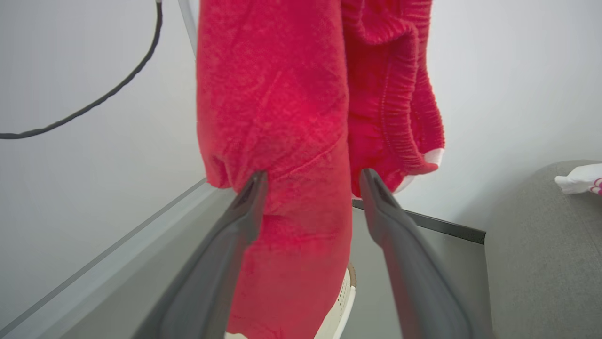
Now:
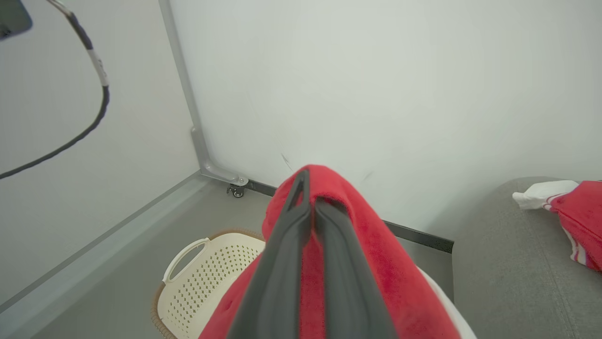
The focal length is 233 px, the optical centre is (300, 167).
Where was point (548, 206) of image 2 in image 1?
[596, 189]
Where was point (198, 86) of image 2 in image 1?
hidden
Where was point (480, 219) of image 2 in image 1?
[517, 207]
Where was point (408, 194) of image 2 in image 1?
[436, 183]
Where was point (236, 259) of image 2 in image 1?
hidden
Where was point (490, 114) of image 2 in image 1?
[525, 96]
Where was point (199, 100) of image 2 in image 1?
hidden
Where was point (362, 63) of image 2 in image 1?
hidden
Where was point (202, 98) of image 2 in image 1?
hidden
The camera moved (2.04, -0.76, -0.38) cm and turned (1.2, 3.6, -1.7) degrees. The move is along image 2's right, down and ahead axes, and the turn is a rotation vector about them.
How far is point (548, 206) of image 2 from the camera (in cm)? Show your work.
Match in image 1: (596, 189)
Lens distortion: too large to triangulate
Depth by eye: about 27.2 cm
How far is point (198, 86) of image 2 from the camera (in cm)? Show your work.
Match in image 1: hidden, so can't triangulate
Depth by eye: about 73.7 cm
